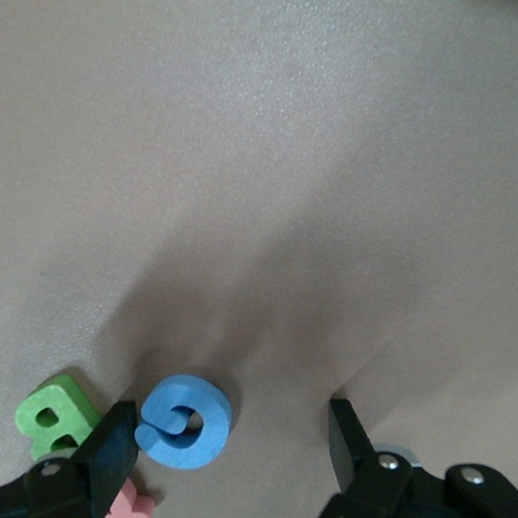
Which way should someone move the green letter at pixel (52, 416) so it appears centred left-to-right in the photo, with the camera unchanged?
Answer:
right
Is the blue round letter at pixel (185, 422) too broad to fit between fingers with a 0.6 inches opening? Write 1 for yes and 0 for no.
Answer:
1
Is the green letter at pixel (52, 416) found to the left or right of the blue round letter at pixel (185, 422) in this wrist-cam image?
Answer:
left
